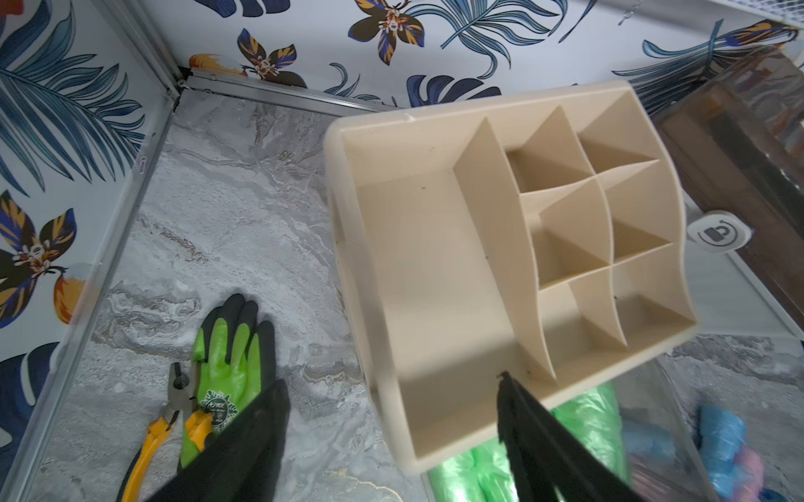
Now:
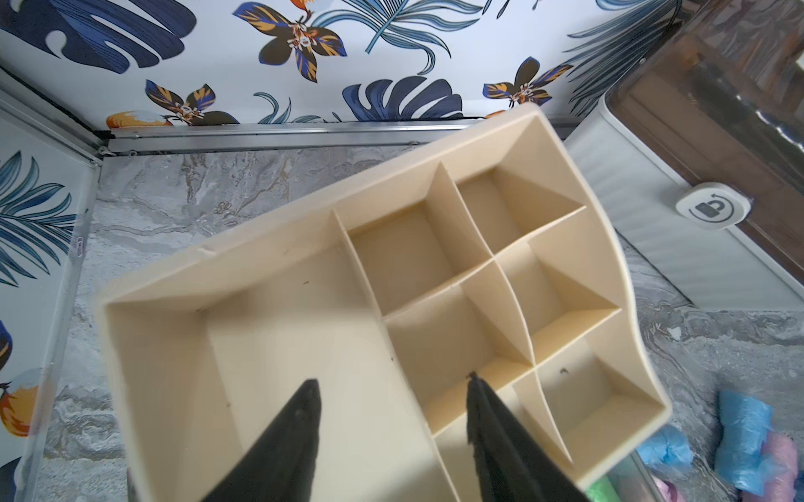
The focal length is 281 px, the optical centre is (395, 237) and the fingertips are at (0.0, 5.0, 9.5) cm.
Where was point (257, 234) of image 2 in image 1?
[437, 117]
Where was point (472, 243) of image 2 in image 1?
[573, 170]
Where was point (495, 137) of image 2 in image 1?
[595, 99]
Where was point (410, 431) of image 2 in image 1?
[496, 312]
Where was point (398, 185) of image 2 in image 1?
[524, 115]
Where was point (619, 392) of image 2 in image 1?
[656, 322]
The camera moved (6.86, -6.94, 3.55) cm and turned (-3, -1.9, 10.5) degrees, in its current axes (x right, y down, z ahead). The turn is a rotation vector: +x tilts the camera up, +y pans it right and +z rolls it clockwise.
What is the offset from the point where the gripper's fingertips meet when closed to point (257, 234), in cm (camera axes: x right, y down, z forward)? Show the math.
Match in image 1: (437, 117)
Lens distortion: small
Corrected for the turn = (437, 117) rotated by (3, 1.9, -10.5) degrees = (423, 92)
Shift in x = 423 - 257 = 166 px
Pixels from centre = 423 - 395 = 28 px
Depth = (focal length × move right - pixels from centre × move ahead) / shift = (281 × 6.86 - 28 × 3.55) / 166 = (1927.66 - 99.4) / 166 = 1828.26 / 166 = 11.0 cm
Right of the camera = (x - centre x) × depth / focal length = (257 - 395) × 11.0 / 281 = -5.4 cm
Down from the camera = (y - centre y) × depth / focal length = (234 - 237) × 11.0 / 281 = -0.1 cm
From the fingertips = (right, down, depth) - fingertips = (-5.4, -0.1, 11.0) - (0.0, 5.0, 9.5) = (-5.4, -5.1, 1.5) cm
Between the fingers? no
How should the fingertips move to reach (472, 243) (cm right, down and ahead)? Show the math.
Match in image 1: (573, 170)
Lens distortion: small
Corrected for the turn = (573, 170) rotated by (3, 1.9, -10.5) degrees = (572, 119)
Shift in y = 119 - 243 = -124 px
Pixels from centre = 119 - 237 = -118 px
Depth = (focal length × move down - pixels from centre × move ahead) / shift = (281 × (-6.94) - (-118) × 3.55) / (-124) = (-1950.14 - (-418.9)) / (-124) = -1531.24 / (-124) = 12.3 cm
Right of the camera = (x - centre x) × depth / focal length = (472 - 395) × 12.3 / 281 = 3.4 cm
Down from the camera = (y - centre y) × depth / focal length = (243 - 237) × 12.3 / 281 = 0.3 cm
From the fingertips = (right, down, depth) - fingertips = (3.4, 0.3, 12.3) - (0.0, 5.0, 9.5) = (3.4, -4.7, 2.8) cm
Between the fingers? no
